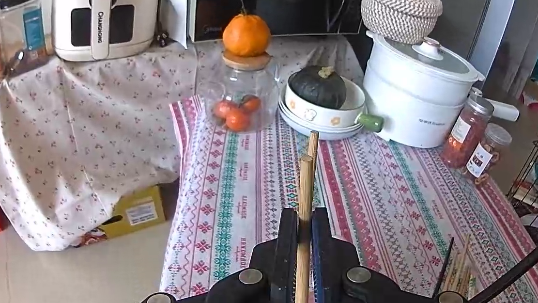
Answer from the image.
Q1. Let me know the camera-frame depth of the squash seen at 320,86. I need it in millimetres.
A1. about 514 mm

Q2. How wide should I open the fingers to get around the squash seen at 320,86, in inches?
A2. about 4.1 in

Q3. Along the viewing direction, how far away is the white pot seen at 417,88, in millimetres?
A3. about 502 mm

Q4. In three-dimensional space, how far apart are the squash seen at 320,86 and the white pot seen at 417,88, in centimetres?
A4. about 17.5 cm

